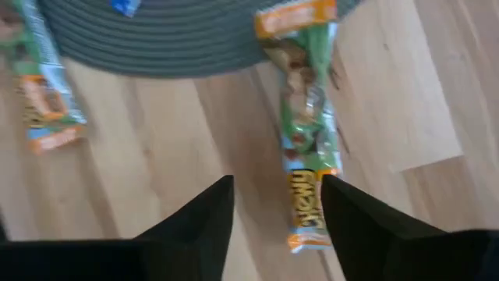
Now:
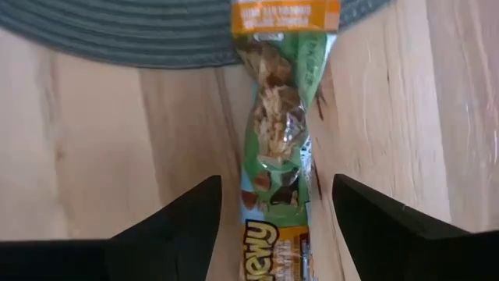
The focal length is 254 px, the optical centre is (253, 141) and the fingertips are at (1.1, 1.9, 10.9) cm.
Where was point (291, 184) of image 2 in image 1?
[320, 139]
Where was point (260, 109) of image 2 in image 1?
[287, 87]
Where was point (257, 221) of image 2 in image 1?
[299, 169]
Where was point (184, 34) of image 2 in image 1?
[223, 46]
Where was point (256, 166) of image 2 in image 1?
[292, 128]
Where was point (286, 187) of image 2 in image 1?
[317, 141]
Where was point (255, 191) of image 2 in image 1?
[294, 147]
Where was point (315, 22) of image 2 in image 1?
[318, 16]
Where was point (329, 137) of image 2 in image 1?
[346, 101]
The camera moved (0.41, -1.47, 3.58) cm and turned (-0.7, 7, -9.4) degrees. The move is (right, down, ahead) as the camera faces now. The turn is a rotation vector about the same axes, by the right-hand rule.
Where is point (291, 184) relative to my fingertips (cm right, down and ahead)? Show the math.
In image 1: (320, 139)
Lens distortion: small
Without the rotation = (320, 139) rotated by (0.7, -7, 9.4) degrees = (288, 144)
Shift in y = 144 - 184 = -40 px
Pixels from centre = 144 - 141 = 3 px
Depth = (focal length * move down - pixels from centre * move ahead) / shift = (254 * (-1.47) - 3 * 3.58) / (-40) = (-373.38 - 10.74) / (-40) = -384.12 / (-40) = 9.6 cm
Right of the camera = (x - centre x) * depth / focal length = (291 - 253) * 9.6 / 254 = 1.4 cm
Down from the camera = (y - centre y) * depth / focal length = (184 - 141) * 9.6 / 254 = 1.6 cm
From the fingertips = (right, down, depth) - fingertips = (1.4, 1.6, 9.6) - (1.1, 1.9, 10.9) = (0.3, -0.3, -1.3) cm
Would the fingertips close on that exact spot? yes
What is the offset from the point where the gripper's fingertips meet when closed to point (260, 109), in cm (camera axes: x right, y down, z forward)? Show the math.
In image 1: (287, 87)
Lens distortion: small
Without the rotation = (287, 87) rotated by (0.7, -7, 9.4) degrees = (264, 88)
Shift in y = 88 - 109 = -21 px
Pixels from centre = 88 - 141 = -53 px
Depth = (focal length * move down - pixels from centre * move ahead) / shift = (254 * (-1.47) - (-53) * 3.58) / (-21) = (-373.38 - (-189.74)) / (-21) = -183.64 / (-21) = 8.7 cm
Right of the camera = (x - centre x) * depth / focal length = (260 - 253) * 8.7 / 254 = 0.2 cm
Down from the camera = (y - centre y) * depth / focal length = (109 - 141) * 8.7 / 254 = -1.1 cm
From the fingertips = (right, down, depth) - fingertips = (0.2, -1.1, 8.7) - (1.1, 1.9, 10.9) = (-0.9, -3.0, -2.2) cm
Would the fingertips close on that exact spot? no
